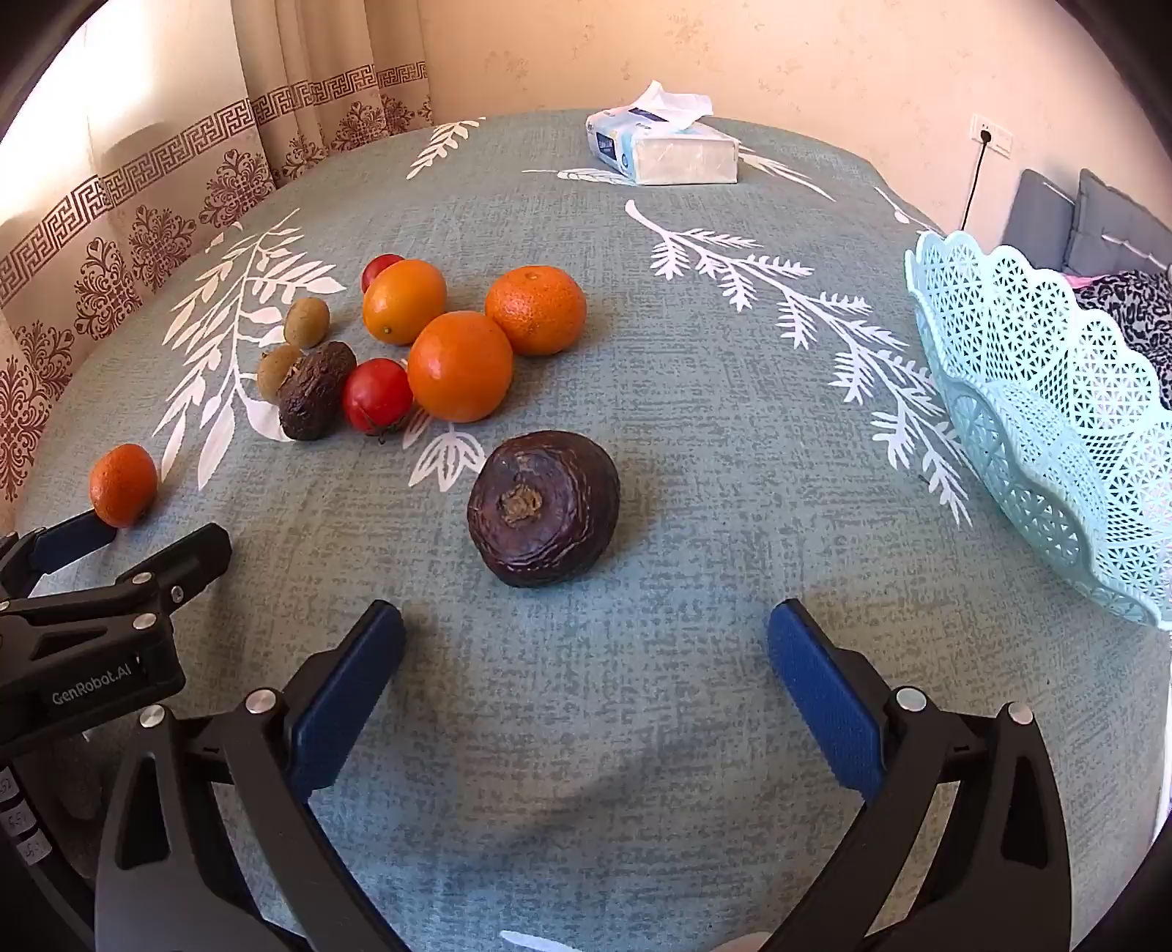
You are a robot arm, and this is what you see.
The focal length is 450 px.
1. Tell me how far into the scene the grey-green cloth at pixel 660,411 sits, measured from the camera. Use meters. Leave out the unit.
0.152
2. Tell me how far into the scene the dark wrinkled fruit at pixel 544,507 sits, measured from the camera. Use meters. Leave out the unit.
0.107
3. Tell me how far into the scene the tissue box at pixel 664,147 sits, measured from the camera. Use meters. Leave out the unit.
0.263
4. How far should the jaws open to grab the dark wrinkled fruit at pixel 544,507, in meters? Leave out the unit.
0.039
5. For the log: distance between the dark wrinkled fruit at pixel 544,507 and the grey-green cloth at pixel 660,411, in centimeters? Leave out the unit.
6.5
